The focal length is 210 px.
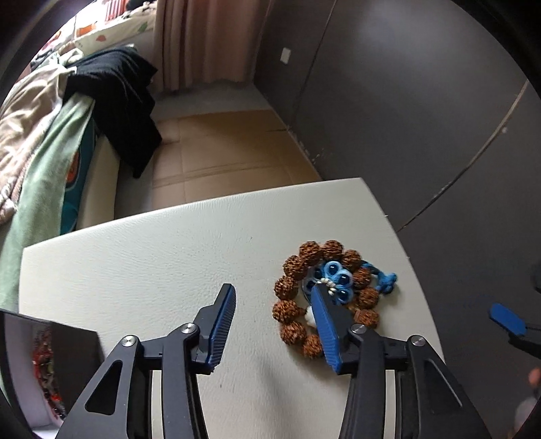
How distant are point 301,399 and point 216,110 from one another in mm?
1249

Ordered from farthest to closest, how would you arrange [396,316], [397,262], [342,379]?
[397,262] > [396,316] > [342,379]

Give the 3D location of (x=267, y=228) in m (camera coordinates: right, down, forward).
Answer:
(-0.004, -0.005, 0.183)

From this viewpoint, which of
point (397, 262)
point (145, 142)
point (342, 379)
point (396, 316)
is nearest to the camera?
point (342, 379)

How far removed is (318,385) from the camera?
0.127m

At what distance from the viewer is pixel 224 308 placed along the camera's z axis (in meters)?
0.093

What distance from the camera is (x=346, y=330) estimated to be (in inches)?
2.99

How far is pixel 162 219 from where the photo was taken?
0.167 meters

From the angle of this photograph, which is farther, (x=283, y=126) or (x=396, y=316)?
(x=283, y=126)

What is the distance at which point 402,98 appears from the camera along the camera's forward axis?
0.400 metres

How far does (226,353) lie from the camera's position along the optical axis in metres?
0.129

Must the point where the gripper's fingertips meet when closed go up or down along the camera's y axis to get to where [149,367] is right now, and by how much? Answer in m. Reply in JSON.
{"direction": "down", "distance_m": 0.019}

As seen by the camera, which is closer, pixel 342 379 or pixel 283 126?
pixel 342 379

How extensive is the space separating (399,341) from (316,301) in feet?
0.160

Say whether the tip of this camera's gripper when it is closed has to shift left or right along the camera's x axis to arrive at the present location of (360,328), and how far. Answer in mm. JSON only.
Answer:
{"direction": "right", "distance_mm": 37}

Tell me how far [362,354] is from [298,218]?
0.478ft

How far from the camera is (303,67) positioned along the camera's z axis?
2.376 ft

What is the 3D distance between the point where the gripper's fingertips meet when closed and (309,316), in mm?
38

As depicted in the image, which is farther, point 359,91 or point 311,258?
point 359,91

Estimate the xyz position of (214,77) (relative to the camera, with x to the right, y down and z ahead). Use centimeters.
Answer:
(-38.5, -106.0, 106.7)

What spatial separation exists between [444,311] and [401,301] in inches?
18.25

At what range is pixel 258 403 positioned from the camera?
114 mm

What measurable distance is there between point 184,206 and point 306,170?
77.8cm

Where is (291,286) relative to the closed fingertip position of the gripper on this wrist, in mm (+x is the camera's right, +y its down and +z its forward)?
(14, 2, 14)

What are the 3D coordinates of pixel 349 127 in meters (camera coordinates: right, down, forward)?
(0.273, -0.379, 0.629)

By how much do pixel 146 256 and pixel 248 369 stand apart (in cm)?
11.9

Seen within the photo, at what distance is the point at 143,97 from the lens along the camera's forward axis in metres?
0.619
